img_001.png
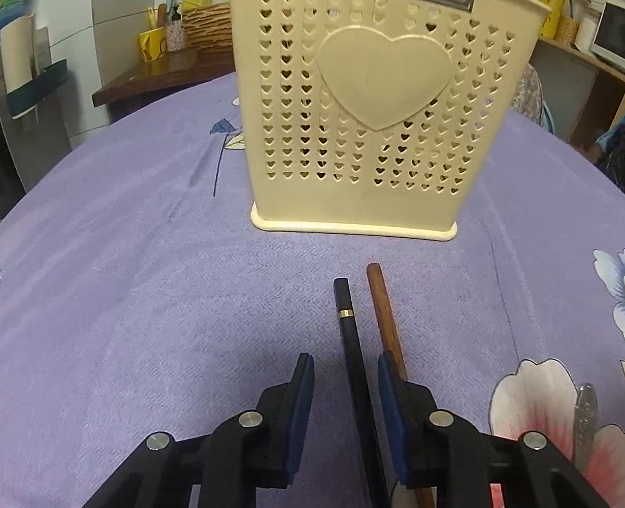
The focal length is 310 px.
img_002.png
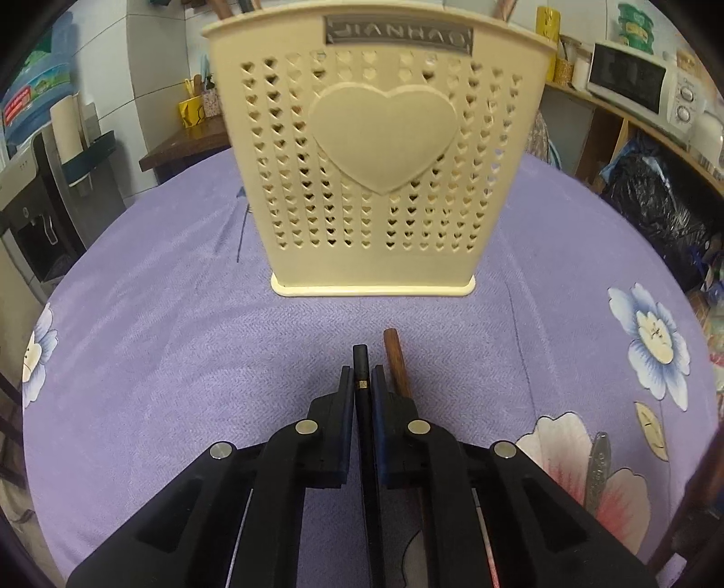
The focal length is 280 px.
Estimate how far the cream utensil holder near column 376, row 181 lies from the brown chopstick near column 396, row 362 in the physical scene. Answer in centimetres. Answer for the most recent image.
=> 8 cm
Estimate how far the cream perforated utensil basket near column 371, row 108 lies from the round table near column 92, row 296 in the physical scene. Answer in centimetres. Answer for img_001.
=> 18 cm
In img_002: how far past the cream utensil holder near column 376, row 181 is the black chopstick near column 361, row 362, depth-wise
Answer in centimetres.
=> 2 cm
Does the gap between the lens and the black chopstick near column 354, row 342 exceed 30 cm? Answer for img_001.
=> No
